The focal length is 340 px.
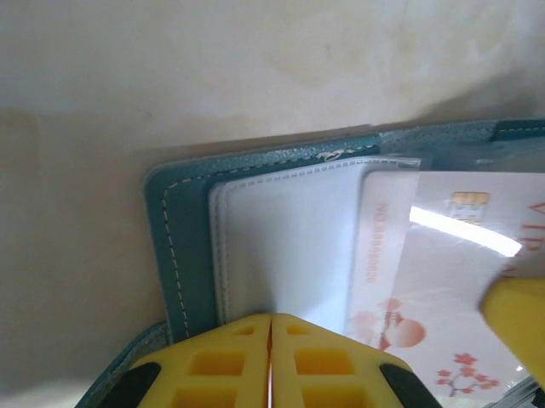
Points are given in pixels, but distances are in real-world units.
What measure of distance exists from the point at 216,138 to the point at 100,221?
2.9 cm

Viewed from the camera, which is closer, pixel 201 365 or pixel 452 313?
pixel 201 365

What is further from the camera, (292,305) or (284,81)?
(292,305)

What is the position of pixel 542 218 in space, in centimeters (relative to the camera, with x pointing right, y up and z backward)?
(7.0, -0.3, -8.4)

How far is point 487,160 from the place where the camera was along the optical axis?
93 mm

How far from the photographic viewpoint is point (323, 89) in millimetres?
75

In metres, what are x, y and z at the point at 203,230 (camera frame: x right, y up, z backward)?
(-0.013, -0.005, -0.072)

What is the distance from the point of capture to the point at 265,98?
2.75 inches

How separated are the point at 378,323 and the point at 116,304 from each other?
0.264 feet

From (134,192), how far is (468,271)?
91 mm

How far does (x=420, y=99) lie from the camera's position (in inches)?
3.46

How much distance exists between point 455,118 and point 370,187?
0.04 m

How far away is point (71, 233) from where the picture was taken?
65 mm

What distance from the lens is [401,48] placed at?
7.8 cm

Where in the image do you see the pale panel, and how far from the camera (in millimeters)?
(280, 246), 83 millimeters

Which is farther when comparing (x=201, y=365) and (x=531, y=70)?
(x=531, y=70)

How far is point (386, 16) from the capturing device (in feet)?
0.24

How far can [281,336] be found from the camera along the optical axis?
74 millimetres
